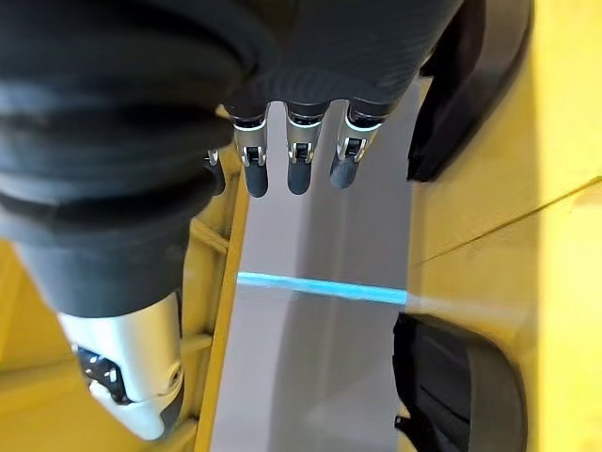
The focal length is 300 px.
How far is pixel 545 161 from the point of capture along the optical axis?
0.652 feet

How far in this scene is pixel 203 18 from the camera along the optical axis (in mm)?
47

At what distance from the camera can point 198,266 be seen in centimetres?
40.8

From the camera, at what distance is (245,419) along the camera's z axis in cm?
64.1

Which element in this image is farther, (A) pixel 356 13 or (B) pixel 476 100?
(B) pixel 476 100

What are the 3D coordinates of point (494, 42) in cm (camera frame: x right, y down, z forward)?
(16.0, -15.2, 22.8)

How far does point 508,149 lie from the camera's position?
0.241 metres

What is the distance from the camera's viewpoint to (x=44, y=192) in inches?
1.97

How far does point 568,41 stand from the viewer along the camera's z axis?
18.4 cm

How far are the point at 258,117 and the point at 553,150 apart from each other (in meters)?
0.195

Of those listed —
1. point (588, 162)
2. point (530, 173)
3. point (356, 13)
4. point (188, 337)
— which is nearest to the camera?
point (356, 13)

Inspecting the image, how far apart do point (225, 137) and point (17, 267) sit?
0.193 meters

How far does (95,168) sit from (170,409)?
7.2cm

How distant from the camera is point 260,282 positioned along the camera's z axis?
691 mm

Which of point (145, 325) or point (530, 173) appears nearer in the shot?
point (145, 325)

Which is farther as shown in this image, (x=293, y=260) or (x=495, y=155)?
(x=293, y=260)

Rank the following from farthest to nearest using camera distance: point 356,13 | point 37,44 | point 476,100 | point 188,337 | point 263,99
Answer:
point 188,337, point 476,100, point 263,99, point 356,13, point 37,44

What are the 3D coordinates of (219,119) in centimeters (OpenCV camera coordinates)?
(-1.4, -2.5, 6.2)

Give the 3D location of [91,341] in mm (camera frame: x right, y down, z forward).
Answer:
(-44, 23, 67)

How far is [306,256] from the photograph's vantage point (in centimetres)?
68.9

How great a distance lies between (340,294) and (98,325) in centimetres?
62.4

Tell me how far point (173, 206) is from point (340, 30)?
0.174ft

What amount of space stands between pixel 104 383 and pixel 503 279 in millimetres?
264
